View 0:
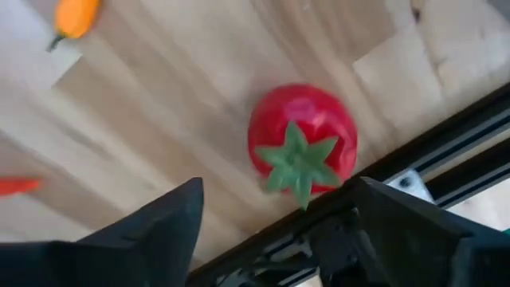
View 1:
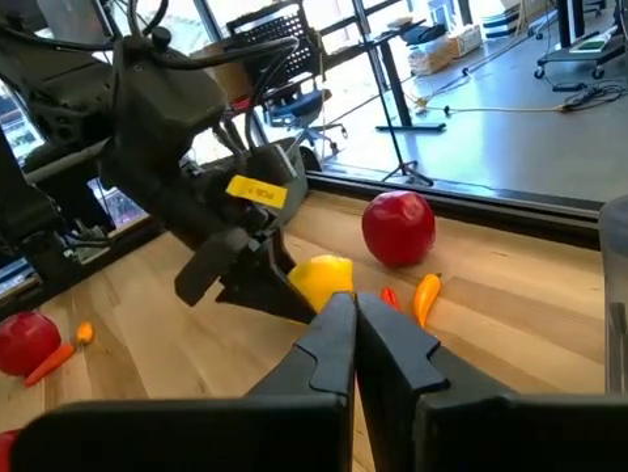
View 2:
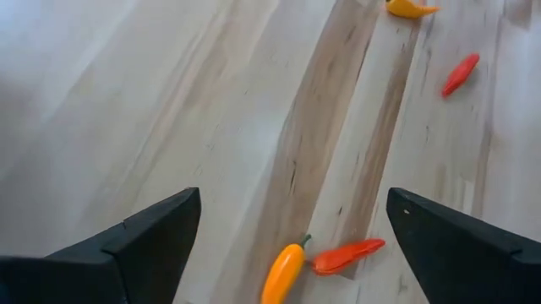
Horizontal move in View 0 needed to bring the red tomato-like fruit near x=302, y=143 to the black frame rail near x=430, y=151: right.
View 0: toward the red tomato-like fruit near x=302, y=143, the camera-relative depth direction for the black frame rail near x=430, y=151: closer
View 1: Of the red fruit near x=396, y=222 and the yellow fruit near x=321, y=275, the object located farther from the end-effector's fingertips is the red fruit.
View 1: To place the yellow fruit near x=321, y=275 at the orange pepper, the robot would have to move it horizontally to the right in the image.
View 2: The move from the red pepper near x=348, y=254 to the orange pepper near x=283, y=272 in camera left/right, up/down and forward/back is 4 centimeters left, 1 centimeter down and 1 centimeter back.
